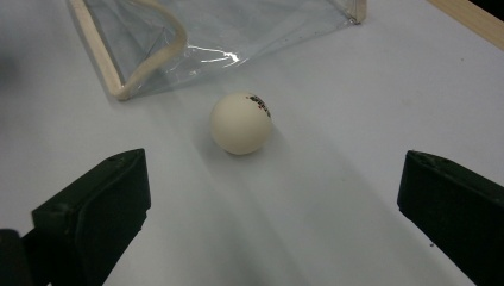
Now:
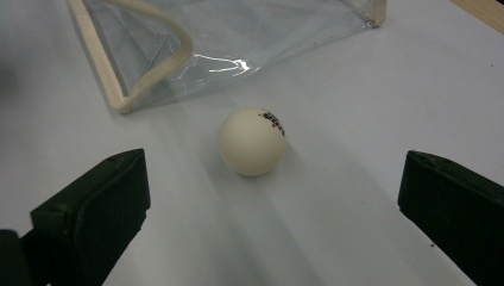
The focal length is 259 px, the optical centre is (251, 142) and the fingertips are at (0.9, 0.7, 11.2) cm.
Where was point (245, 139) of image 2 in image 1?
[234, 120]
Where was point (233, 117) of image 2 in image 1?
[223, 100]
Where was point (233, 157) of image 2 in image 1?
[224, 138]
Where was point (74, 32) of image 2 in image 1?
[73, 26]
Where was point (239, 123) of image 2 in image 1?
[228, 105]
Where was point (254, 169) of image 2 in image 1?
[243, 148]
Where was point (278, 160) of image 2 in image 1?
[265, 140]
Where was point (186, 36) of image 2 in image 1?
[180, 27]
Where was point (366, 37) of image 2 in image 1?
[349, 33]
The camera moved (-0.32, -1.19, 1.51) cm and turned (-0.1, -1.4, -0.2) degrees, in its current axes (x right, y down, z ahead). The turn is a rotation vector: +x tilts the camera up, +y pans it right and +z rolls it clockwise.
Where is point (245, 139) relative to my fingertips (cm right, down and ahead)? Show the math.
In image 1: (234, 120)
Lens distortion: small
Corrected for the turn = (234, 120) rotated by (0.1, 1.4, 0.2) degrees = (240, 120)
Shift in y = 120 - 139 = -19 px
Pixels from centre = 120 - 142 = -22 px
Depth = (focal length · move down - pixels from centre · move ahead) / shift = (259 · (-1.19) - (-22) · 1.51) / (-19) = (-308.21 - (-33.22)) / (-19) = -274.99 / (-19) = 14.5 cm
Right of the camera = (x - centre x) · depth / focal length = (245 - 251) · 14.5 / 259 = -0.3 cm
Down from the camera = (y - centre y) · depth / focal length = (139 - 142) · 14.5 / 259 = -0.2 cm
From the fingertips = (right, down, depth) - fingertips = (-0.3, -0.2, 14.5) - (0.9, 0.7, 11.2) = (-1.2, -0.9, 3.3) cm
If I closed now, would that point be between the fingertips? no
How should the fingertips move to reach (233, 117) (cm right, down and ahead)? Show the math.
In image 1: (223, 100)
Lens distortion: small
Corrected for the turn = (223, 100) rotated by (0.1, 1.4, 0.2) degrees = (230, 100)
Shift in y = 100 - 117 = -17 px
Pixels from centre = 100 - 142 = -42 px
Depth = (focal length · move down - pixels from centre · move ahead) / shift = (259 · (-1.19) - (-42) · 1.51) / (-17) = (-308.21 - (-63.42)) / (-17) = -244.79 / (-17) = 14.4 cm
Right of the camera = (x - centre x) · depth / focal length = (233 - 251) · 14.4 / 259 = -1.0 cm
Down from the camera = (y - centre y) · depth / focal length = (117 - 142) · 14.4 / 259 = -1.4 cm
From the fingertips = (right, down, depth) - fingertips = (-1.0, -1.4, 14.4) - (0.9, 0.7, 11.2) = (-1.9, -2.1, 3.2) cm
If I closed now, would that point be between the fingertips? no
